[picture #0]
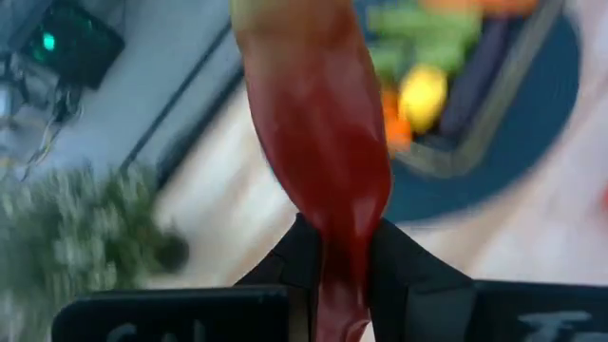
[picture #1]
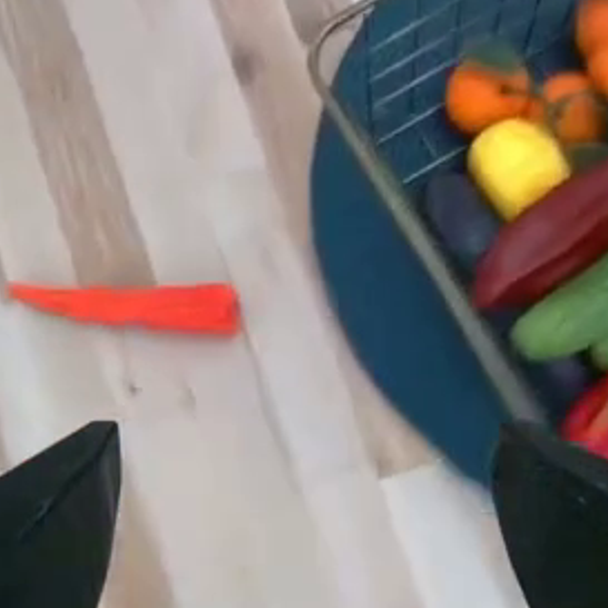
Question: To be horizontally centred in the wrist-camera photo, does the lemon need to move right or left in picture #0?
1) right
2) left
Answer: 2

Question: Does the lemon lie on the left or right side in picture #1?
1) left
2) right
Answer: 2

